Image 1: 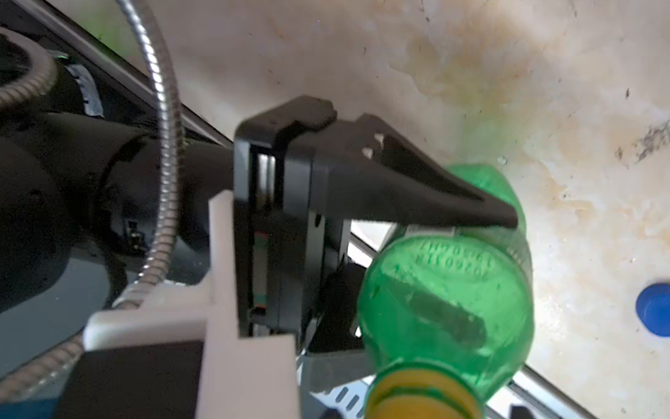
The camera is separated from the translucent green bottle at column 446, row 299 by 12.5 cm.
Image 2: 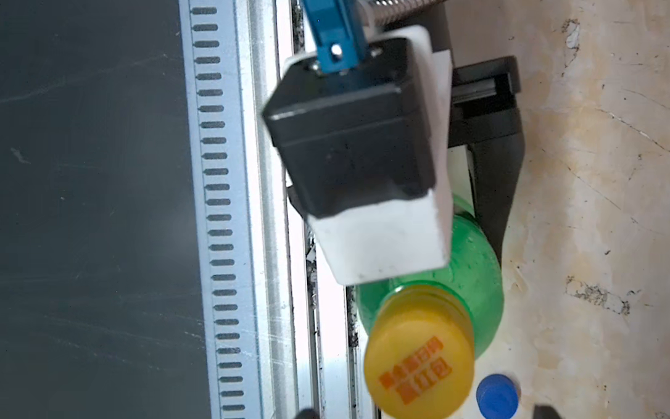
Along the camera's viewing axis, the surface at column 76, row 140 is 36.3 cm out.
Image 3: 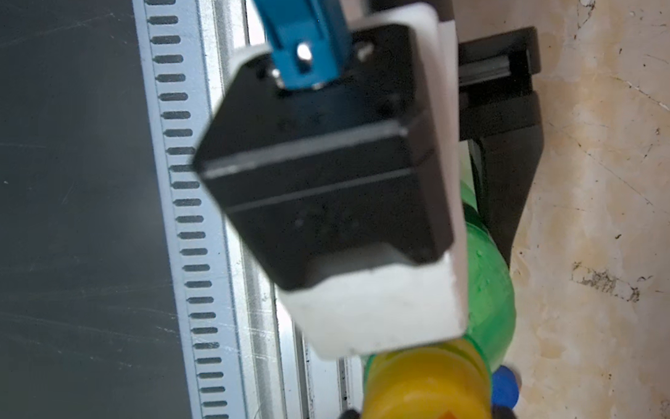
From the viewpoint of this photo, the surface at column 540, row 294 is 28.4 cm away.
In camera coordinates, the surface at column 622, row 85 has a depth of 24.7 cm.
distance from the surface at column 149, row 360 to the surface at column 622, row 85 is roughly 38.6 cm
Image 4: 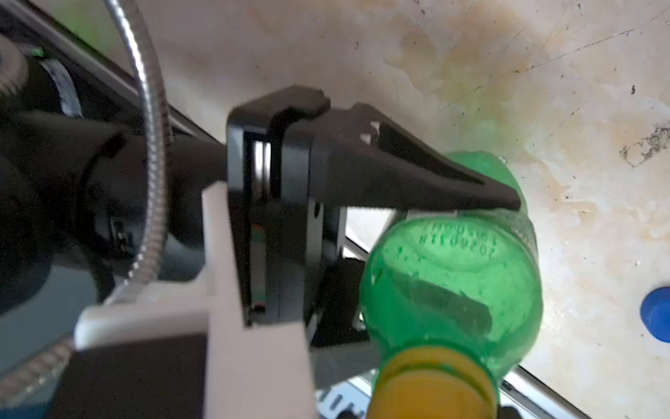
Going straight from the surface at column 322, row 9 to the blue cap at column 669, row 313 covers 28.9 cm.
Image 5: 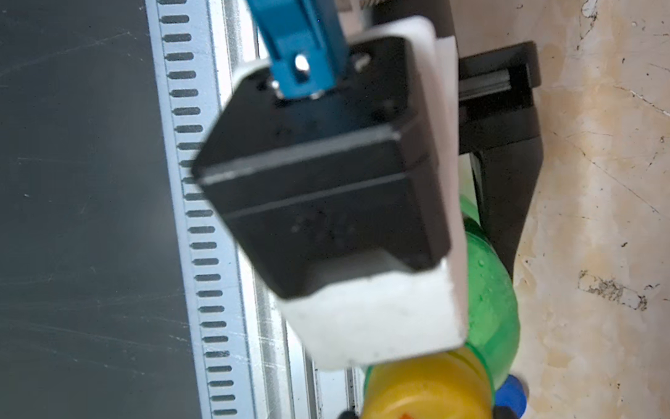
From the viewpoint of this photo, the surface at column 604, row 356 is 28.0 cm away.
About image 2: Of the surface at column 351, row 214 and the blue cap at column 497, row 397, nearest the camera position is the surface at column 351, row 214.
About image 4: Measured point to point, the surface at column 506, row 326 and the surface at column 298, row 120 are 9.4 cm apart.
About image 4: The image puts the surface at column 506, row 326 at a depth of 12.1 cm.
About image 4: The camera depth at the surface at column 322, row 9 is 27.0 cm.
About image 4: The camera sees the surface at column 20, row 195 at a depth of 15.4 cm.
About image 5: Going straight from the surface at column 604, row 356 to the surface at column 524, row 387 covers 6.5 cm.
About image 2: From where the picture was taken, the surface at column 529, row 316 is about 30.8 cm away.
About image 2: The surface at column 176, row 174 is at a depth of 35.1 cm.
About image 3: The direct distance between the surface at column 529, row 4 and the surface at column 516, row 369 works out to 24.6 cm.
